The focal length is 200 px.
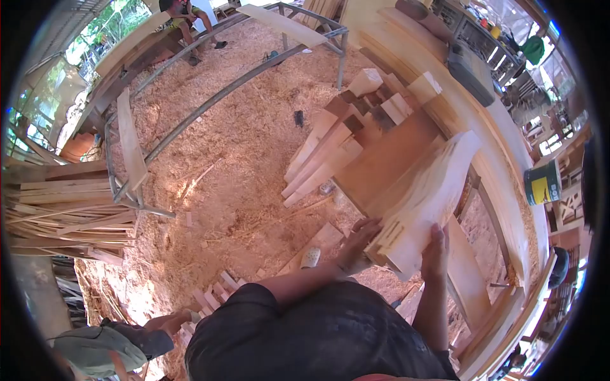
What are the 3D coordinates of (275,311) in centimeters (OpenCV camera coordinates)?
(-4.0, 18.6, 24.1)

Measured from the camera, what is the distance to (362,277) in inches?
52.23

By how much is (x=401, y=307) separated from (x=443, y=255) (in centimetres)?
142.3

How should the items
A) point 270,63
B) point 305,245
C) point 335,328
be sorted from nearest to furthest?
point 335,328, point 270,63, point 305,245

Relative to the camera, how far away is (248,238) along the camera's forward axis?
1.427 meters

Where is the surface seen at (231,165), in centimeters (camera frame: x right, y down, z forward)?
(-60.9, -16.0, 157.1)

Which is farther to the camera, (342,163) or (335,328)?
(342,163)

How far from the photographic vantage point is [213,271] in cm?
132.7

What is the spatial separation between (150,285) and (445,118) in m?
2.421

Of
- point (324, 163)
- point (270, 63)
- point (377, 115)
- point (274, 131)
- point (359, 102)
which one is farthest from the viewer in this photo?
point (274, 131)

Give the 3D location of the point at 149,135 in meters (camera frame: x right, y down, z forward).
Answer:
(-1.724, -0.549, 1.630)

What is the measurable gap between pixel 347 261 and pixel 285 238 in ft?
3.435

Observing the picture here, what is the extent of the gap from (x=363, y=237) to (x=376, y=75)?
0.443 metres

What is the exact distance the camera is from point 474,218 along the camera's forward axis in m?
1.457

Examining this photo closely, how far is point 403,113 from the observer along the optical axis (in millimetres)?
504

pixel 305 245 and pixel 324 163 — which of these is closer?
pixel 324 163

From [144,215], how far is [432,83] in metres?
2.284

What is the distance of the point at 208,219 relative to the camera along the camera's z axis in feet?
4.783

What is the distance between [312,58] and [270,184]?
1573mm

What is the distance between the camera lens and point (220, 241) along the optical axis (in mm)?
1411

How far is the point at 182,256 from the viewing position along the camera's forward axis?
1.362m

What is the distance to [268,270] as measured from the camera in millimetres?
1343
